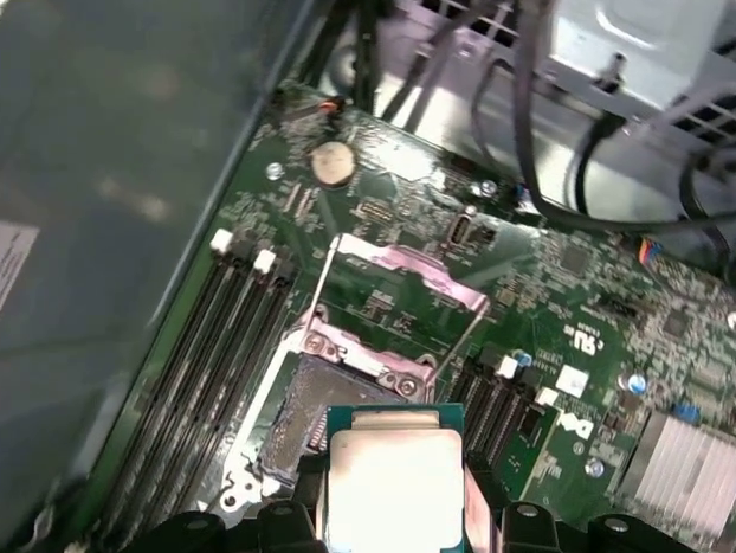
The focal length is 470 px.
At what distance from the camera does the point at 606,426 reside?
220 millimetres

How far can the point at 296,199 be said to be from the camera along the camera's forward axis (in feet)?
0.72

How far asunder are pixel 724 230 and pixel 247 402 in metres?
0.24

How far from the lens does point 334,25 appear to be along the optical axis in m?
0.24

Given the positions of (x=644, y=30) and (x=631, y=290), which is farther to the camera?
(x=631, y=290)

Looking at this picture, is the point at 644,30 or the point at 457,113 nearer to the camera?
the point at 644,30

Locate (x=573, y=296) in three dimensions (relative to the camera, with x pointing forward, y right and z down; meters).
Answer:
(0.223, 0.098, 0.010)

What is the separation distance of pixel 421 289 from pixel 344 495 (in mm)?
102

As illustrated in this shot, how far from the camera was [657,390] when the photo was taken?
221 mm

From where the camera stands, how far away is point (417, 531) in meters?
0.15

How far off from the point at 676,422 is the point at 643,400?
0.01 meters

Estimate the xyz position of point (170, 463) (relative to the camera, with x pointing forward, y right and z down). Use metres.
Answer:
(0.211, -0.090, 0.085)

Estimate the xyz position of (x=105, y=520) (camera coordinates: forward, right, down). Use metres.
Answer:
(0.208, -0.118, 0.110)

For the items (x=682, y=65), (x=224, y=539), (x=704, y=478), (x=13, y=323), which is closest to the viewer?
(x=224, y=539)

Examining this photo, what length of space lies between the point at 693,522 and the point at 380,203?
20.6cm

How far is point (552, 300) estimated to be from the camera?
0.729 ft

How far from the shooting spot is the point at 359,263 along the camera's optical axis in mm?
220

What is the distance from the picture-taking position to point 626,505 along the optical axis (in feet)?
0.71

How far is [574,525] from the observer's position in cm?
21.7

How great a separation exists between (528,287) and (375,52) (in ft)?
0.45

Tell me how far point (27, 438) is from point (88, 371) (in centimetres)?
2.8

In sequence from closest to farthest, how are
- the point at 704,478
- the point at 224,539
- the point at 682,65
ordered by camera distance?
the point at 224,539
the point at 682,65
the point at 704,478
